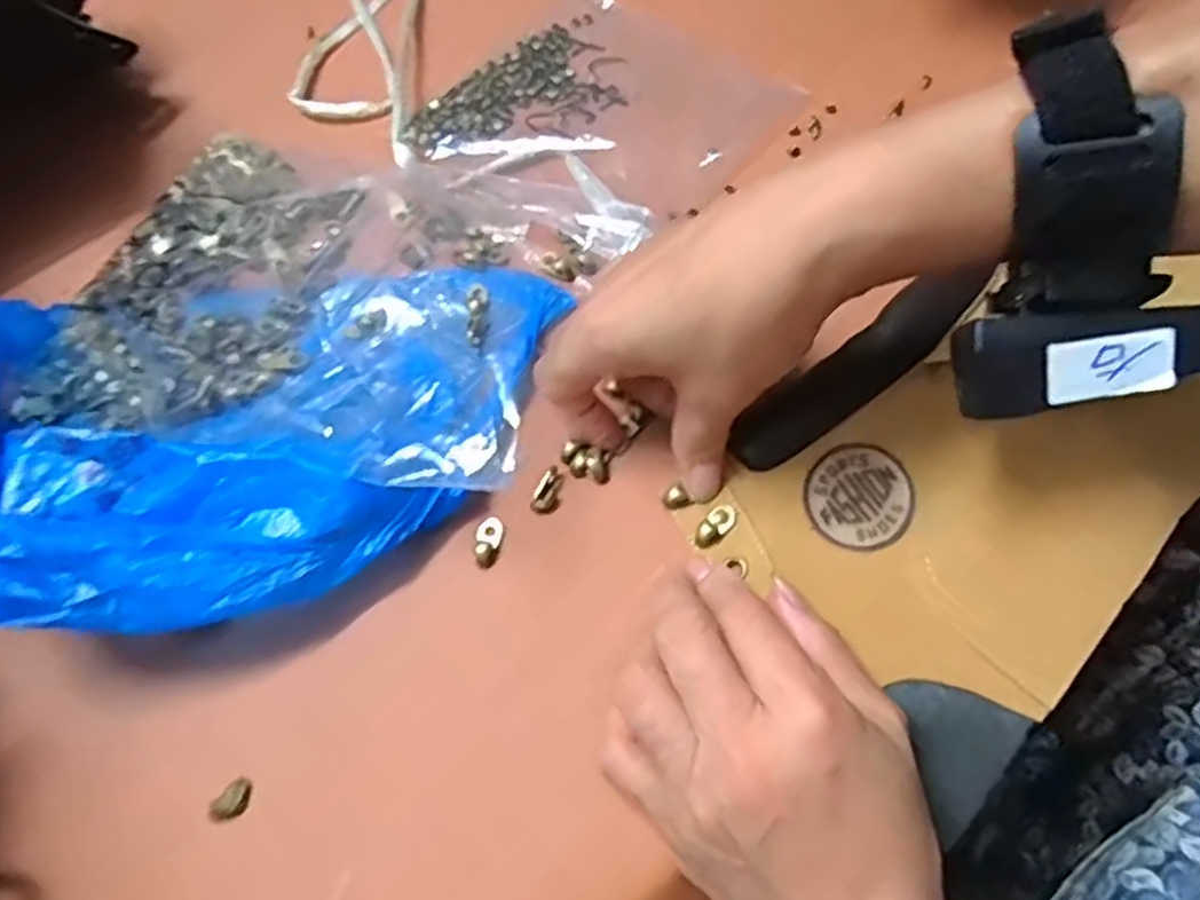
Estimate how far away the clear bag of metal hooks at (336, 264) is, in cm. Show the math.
Edges: (7, 409), (650, 216)
Physical size ~ 28.6 cm
Apparent size = sqrt((650 - 7)**2 + (409 - 216)**2) = 671 px
Focal length ~ 820 px
Distance = focal length * physical size / apparent size = 820 * 28.6 / 671 = 35.0 cm
